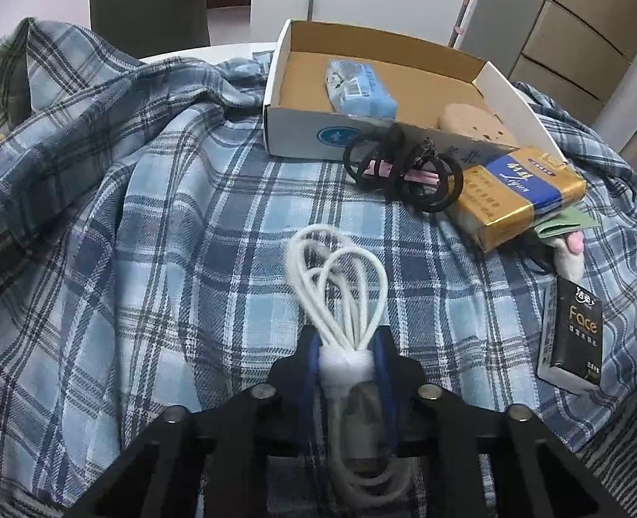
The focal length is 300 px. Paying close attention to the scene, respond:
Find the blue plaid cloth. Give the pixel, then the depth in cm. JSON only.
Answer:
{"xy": [127, 245], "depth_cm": 13.6}

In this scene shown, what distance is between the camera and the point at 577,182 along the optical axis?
12.5 centimetres

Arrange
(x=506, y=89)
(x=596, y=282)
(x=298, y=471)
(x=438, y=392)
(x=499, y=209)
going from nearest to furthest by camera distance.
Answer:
(x=438, y=392) → (x=298, y=471) → (x=499, y=209) → (x=596, y=282) → (x=506, y=89)

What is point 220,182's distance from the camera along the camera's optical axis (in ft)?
0.57

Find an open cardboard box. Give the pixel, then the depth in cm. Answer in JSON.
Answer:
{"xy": [298, 143], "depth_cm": 17.5}

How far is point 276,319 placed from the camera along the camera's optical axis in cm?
13.5

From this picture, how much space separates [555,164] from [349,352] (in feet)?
0.57

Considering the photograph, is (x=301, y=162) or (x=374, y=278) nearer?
(x=374, y=278)

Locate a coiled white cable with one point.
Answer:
(341, 289)

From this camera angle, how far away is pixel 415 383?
84 mm

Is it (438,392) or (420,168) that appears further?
(420,168)

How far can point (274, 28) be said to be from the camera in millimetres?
998

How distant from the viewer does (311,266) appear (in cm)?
14.5

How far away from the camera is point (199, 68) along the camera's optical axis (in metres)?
0.17

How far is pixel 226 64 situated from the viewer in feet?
0.79

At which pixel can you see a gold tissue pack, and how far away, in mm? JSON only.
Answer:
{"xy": [517, 194], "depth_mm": 138}

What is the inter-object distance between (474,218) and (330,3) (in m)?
1.28

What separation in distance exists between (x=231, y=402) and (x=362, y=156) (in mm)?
160

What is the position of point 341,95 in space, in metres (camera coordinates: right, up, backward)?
(0.015, 0.120, -0.197)

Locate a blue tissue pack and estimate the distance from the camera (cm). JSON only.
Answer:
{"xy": [358, 87], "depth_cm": 19.3}

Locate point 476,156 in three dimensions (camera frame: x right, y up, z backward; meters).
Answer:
(0.108, 0.072, -0.178)

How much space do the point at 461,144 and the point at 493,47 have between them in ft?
3.65
